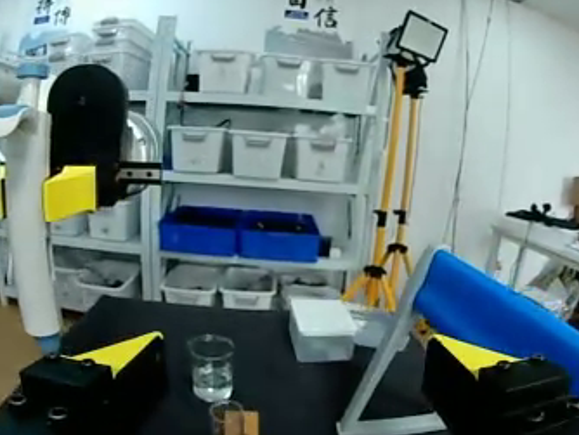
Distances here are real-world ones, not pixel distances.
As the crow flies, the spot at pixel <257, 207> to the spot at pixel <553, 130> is 8.5 ft.
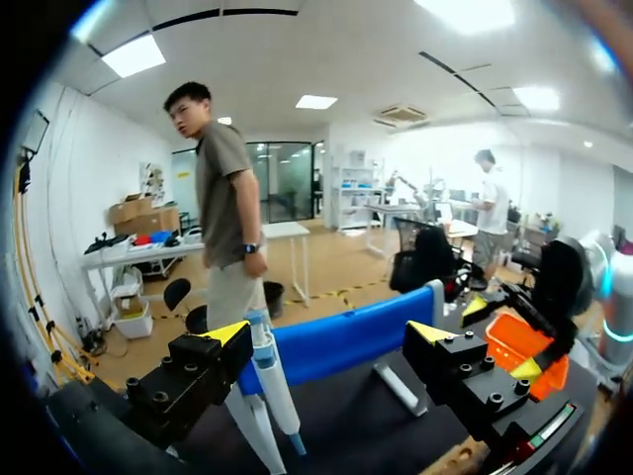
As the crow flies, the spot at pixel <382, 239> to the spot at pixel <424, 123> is 9.1 ft.
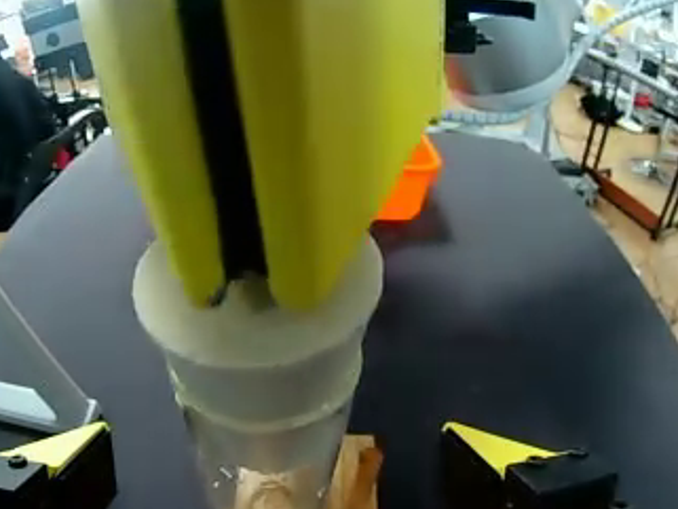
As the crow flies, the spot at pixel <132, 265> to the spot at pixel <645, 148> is 13.1 ft.
